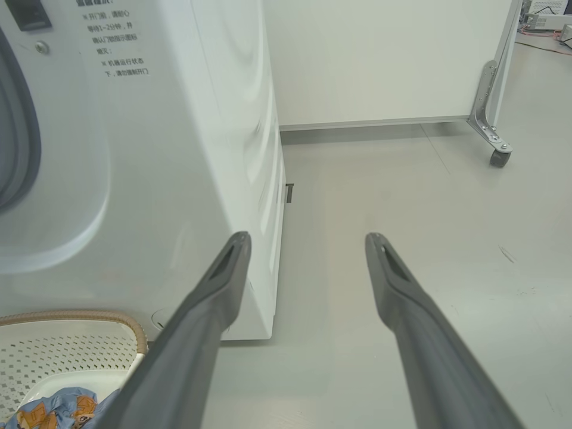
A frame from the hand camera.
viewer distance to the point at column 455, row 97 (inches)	31
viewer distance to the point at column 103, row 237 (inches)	12
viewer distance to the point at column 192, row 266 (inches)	13
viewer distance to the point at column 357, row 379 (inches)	17
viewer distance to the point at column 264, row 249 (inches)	17
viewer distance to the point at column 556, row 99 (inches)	41
